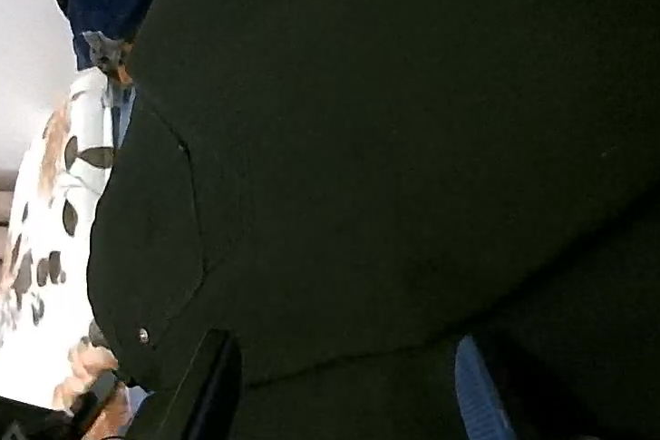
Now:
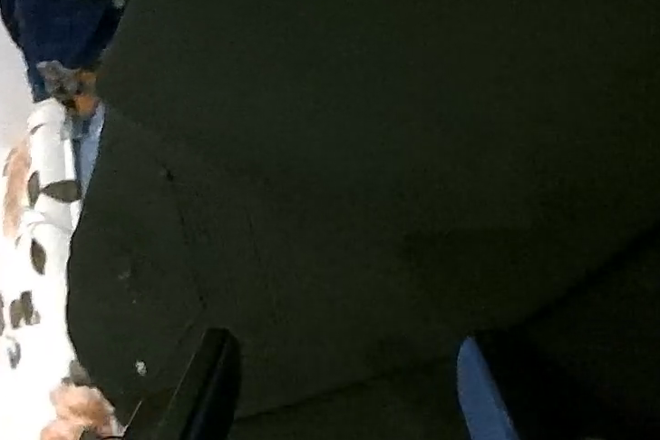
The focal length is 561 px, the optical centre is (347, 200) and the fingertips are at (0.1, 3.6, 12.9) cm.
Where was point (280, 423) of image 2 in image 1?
[265, 390]
